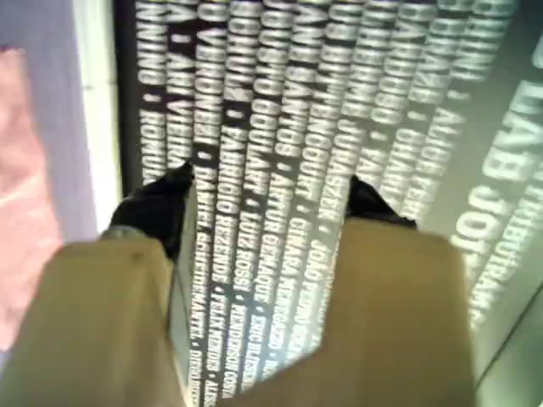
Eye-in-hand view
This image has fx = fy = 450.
which one closer to camera, the surface at 44,70 or the surface at 425,20?
A: the surface at 44,70 B: the surface at 425,20
B
Guess how far the surface at 402,52 is from the lens.
A: 296 millimeters B: 1170 millimeters C: 588 millimeters
A
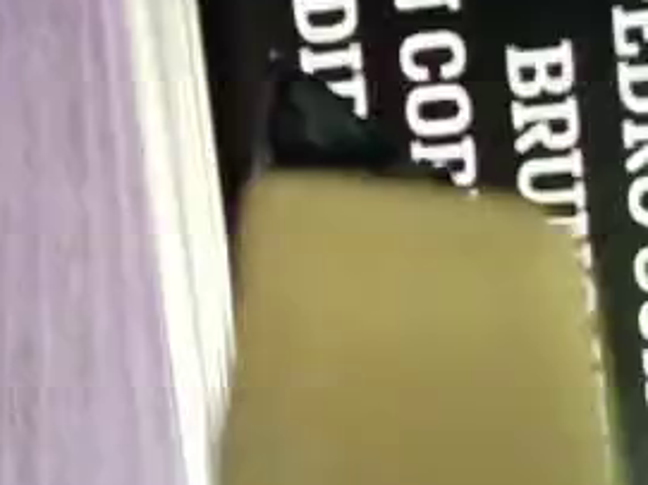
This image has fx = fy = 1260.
Guess how far the surface at 481,27 is from the lens.
A: 131 millimeters B: 325 millimeters C: 512 millimeters D: 206 millimeters
C
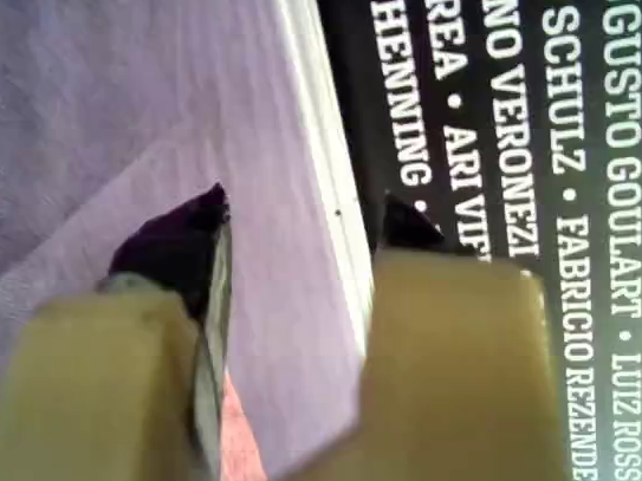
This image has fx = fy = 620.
Guess how far the surface at 503,163 is from the lens.
A: 367 millimeters B: 535 millimeters
B
